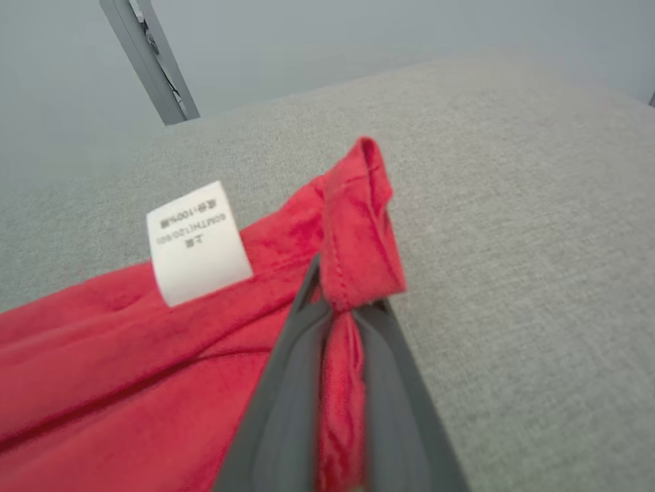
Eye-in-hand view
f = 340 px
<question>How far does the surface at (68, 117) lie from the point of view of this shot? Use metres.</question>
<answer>Close to 0.555 metres.</answer>
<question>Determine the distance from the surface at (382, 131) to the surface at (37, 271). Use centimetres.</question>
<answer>Roughly 22.1 centimetres in a straight line.</answer>
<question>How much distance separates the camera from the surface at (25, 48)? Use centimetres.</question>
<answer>Roughly 48.0 centimetres from the viewpoint.</answer>
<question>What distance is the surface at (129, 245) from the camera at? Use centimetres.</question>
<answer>Maybe 18.6 centimetres.</answer>
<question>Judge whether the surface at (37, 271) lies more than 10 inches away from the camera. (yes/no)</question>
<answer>No.</answer>
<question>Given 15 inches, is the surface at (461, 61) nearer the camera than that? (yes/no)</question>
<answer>Yes.</answer>
